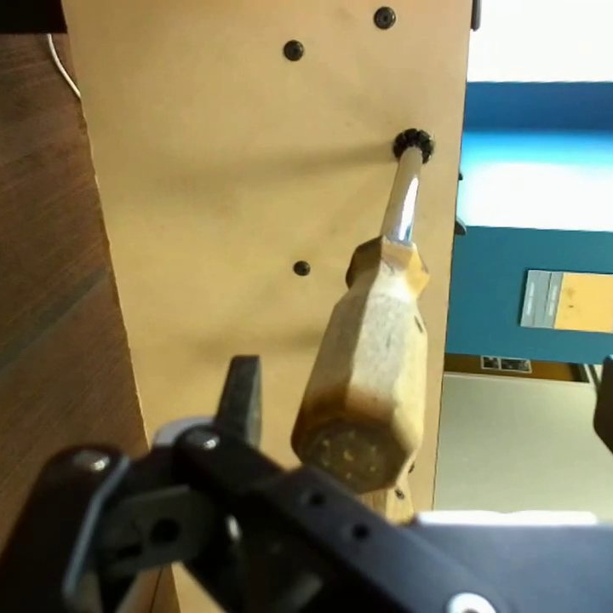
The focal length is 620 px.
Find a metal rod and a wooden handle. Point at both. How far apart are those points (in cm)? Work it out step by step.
Metal rod: at (398, 220), depth ≈ 31.3 cm
Wooden handle: at (357, 437), depth ≈ 16.8 cm
Offset across the image ≈ 8.5 cm
Depth offset = 31.3 − 16.8 = 14.5 cm
Total distance = √(offset across the image² + depth offset²) = √(8.5² + 14.5²) = 16.8 cm
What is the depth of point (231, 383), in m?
0.14
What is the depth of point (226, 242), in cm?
53.4
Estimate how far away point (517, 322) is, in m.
2.30
